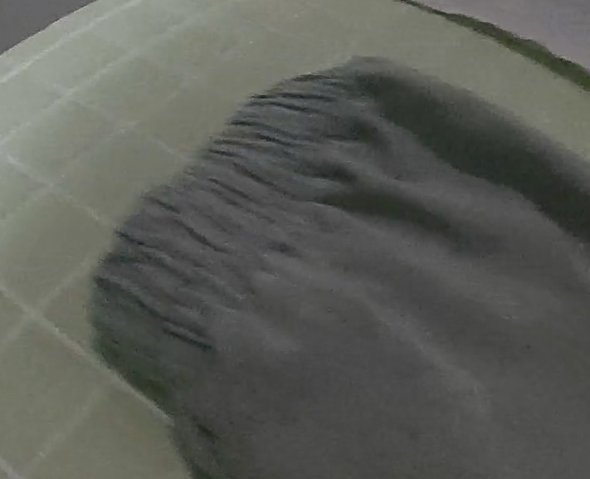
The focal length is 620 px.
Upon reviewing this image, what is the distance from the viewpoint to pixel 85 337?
20.5cm

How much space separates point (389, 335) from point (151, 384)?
0.289 ft

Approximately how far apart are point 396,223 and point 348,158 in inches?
1.58

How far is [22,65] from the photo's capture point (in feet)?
0.971

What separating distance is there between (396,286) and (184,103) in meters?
0.138

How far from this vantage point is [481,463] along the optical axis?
7.77 inches

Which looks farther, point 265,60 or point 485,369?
point 265,60

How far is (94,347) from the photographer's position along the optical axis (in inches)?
7.99

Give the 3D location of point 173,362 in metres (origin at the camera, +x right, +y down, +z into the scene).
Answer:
(-0.041, 0.041, 0.202)

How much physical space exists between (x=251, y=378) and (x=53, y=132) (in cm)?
15.2

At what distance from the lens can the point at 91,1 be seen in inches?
13.57

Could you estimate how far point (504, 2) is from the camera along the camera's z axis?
1.272 feet

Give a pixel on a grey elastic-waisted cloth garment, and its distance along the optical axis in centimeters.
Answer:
(446, 320), 23.1 centimeters

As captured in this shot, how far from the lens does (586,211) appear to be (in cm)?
25.6

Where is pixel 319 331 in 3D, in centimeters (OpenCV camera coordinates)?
(0.9, 3.3, 21.9)

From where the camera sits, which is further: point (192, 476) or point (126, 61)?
point (126, 61)

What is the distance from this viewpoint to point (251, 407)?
0.196m
